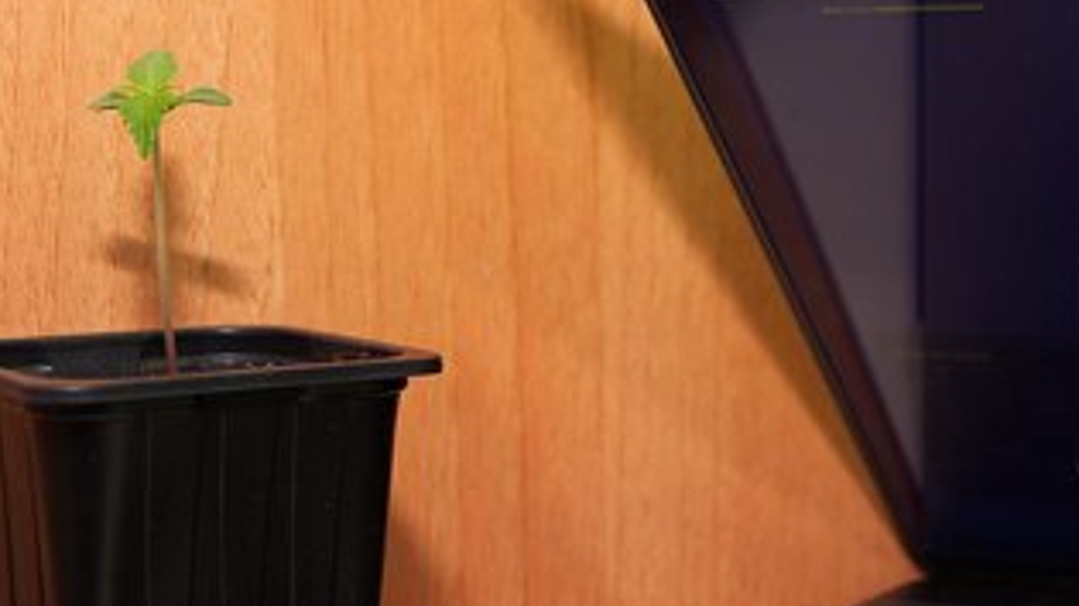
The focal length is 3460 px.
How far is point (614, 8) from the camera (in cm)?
64.0
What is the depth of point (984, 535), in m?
0.66
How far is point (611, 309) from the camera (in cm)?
64.2
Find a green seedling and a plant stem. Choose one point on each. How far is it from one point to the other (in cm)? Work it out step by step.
Green seedling: at (145, 128), depth ~ 53.7 cm
Plant stem: at (162, 255), depth ~ 54.6 cm
Difference across the image ~ 2.0 cm
Depth difference = 54.6 - 53.7 = 0.9 cm
Distance = sqrt(difference across the image**2 + depth difference**2) = sqrt(2.0**2 + 0.9**2) = 2.2 cm
